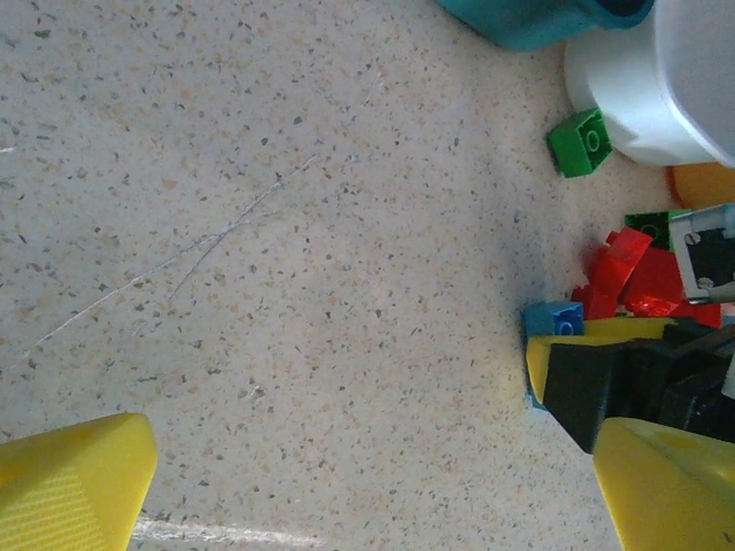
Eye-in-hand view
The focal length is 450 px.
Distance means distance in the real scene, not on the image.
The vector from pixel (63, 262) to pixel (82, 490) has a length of 10.4 cm.
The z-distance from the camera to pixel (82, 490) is 7.2 cm.
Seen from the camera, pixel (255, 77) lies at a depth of 18.4 cm.
